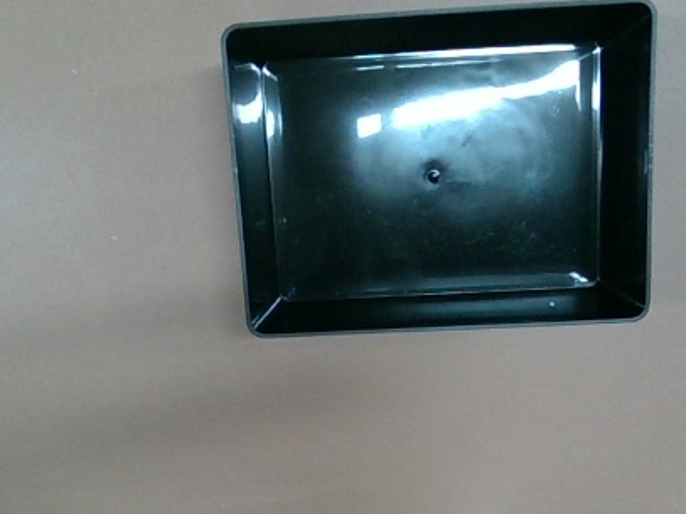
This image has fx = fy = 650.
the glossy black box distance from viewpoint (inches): 23.4
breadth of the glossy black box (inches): 13.1
